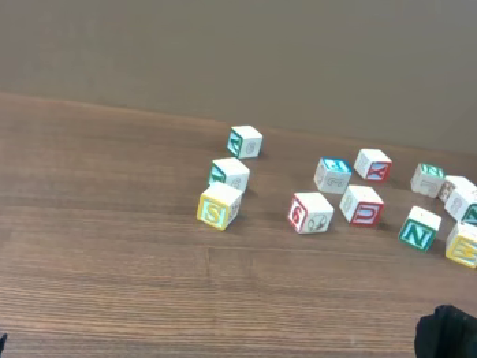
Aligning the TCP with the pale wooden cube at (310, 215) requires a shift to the right.
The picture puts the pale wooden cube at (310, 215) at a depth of 41.8 centimetres.
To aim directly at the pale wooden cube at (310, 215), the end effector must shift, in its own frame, down.
